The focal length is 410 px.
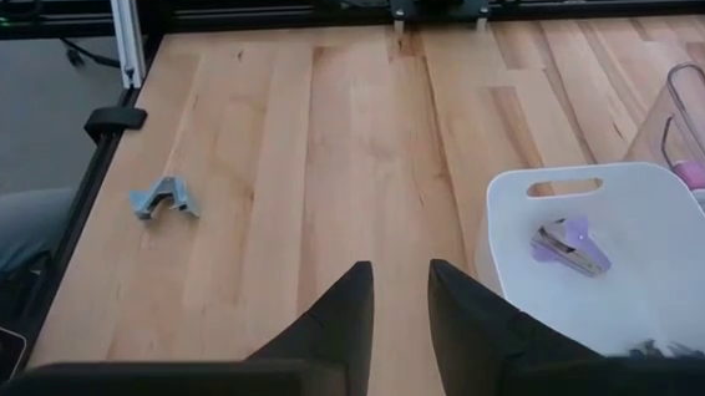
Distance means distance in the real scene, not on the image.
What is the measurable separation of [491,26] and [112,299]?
52.2 centimetres

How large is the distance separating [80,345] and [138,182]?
155 millimetres

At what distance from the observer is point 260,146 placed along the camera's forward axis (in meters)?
0.416

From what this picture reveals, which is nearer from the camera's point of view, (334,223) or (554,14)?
(334,223)

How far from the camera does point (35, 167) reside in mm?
1284

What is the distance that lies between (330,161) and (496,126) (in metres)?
0.177

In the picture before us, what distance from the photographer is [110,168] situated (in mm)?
407

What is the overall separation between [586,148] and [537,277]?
16.4 centimetres

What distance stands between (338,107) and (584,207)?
0.861 ft

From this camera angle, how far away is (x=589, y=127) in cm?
41.4

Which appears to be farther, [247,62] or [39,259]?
[247,62]

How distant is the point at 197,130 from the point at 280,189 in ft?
0.419

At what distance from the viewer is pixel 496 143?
0.405m

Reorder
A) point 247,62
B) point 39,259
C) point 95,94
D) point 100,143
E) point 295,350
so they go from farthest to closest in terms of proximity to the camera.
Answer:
1. point 95,94
2. point 247,62
3. point 100,143
4. point 39,259
5. point 295,350

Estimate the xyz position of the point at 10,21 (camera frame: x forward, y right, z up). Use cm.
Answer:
(54.2, -44.4, 22.9)

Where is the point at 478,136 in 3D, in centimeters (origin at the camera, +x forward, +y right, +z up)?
(41.2, 13.0, 6.3)

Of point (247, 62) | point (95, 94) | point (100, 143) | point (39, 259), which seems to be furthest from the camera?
point (95, 94)

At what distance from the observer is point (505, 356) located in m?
0.060

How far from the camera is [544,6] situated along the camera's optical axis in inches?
20.64

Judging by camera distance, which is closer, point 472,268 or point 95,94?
point 472,268

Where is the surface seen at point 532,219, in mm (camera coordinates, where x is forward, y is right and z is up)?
(316, 143, -17)

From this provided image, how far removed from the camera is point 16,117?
142.3 cm

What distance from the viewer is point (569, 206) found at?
0.307 meters
